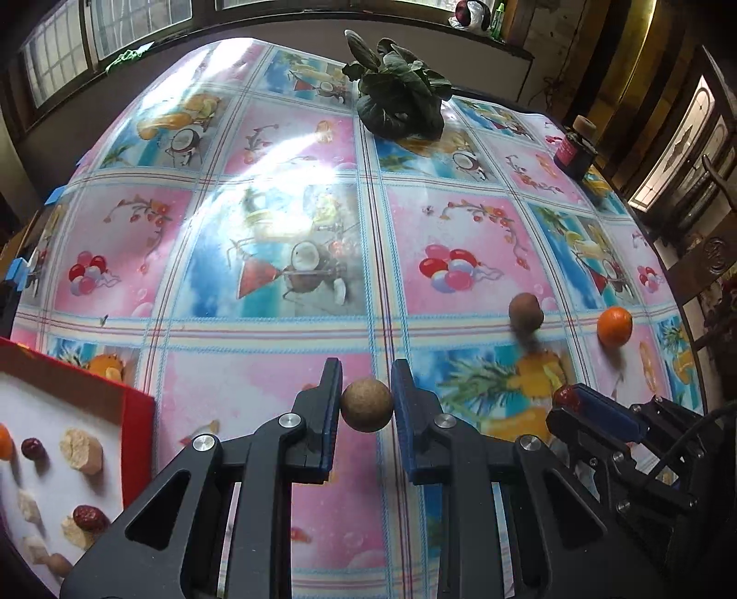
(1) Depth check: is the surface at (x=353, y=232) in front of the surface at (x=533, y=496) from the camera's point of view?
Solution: No.
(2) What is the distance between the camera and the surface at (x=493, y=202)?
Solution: Approx. 9 inches.
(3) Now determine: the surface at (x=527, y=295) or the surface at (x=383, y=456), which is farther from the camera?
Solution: The surface at (x=527, y=295).
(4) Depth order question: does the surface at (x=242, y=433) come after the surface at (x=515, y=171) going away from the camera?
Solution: No.
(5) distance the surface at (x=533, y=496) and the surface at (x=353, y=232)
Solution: Approx. 7 inches.
